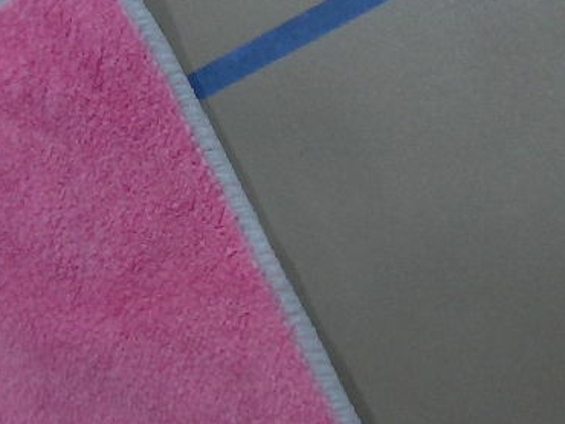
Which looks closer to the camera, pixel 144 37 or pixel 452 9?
pixel 452 9

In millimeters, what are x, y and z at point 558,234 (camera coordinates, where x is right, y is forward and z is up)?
(78, 193, -6)

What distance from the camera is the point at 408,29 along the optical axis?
213 millimetres

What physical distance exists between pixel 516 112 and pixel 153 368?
5.24 inches

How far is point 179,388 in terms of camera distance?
21.6 cm

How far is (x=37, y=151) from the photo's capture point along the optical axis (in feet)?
0.800

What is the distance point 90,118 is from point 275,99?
0.204 feet

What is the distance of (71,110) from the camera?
0.240 m

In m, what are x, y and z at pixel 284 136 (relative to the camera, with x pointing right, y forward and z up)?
(0.001, 0.221, 0.024)

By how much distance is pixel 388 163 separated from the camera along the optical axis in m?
0.210

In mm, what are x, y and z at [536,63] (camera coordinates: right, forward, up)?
(74, 200, 44)

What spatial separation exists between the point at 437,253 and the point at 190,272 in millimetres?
76

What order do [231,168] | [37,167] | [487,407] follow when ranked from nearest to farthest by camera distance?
1. [487,407]
2. [231,168]
3. [37,167]

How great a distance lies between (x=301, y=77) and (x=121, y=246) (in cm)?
7.8

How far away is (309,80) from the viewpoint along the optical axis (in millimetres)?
221

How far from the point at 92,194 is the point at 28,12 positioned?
0.071m

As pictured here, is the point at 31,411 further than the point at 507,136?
Yes

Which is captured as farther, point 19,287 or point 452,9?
point 19,287

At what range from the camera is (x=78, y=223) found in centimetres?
23.5

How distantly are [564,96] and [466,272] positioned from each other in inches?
2.29

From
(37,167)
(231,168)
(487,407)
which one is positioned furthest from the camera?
(37,167)

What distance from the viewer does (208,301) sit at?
0.711ft

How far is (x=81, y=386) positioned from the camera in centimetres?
22.6
